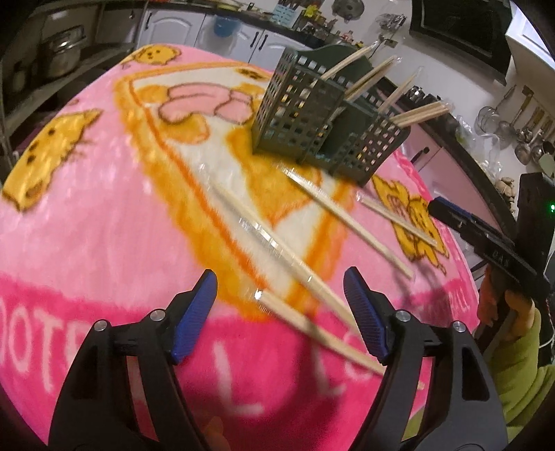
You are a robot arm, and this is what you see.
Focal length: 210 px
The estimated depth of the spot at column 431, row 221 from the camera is 14.9 inches.
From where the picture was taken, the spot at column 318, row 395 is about 4.2 inches away.
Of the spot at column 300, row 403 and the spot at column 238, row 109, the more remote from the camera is the spot at column 238, row 109.
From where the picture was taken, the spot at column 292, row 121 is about 8.2 inches away.
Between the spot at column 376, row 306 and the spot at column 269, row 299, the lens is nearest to the spot at column 376, row 306.
